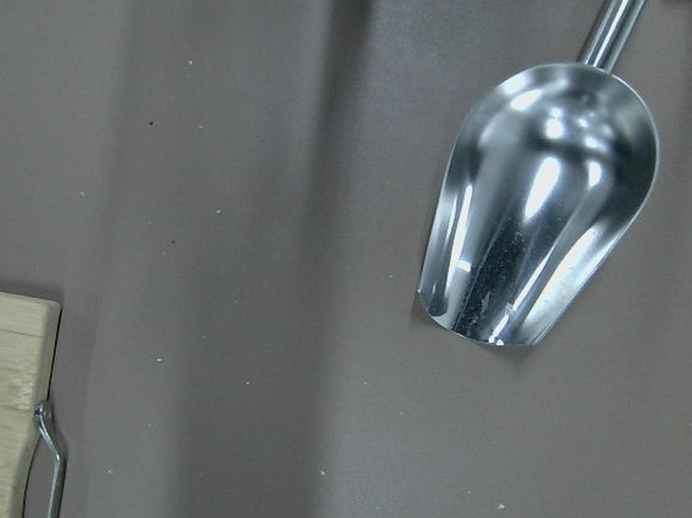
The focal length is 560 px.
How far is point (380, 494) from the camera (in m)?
0.33
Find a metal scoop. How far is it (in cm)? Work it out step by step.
Pixel: (540, 206)
Edge pixels: (471, 112), (629, 225)
Apparent size = sqrt((629 - 471)^2 + (225 - 112)^2) = 194 px
Physical size: about 10.0 cm
Depth = focal length * physical size / apparent size = 560 * 10.0 / 194 = 28.9 cm
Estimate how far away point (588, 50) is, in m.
0.31
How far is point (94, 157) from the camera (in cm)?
34.4
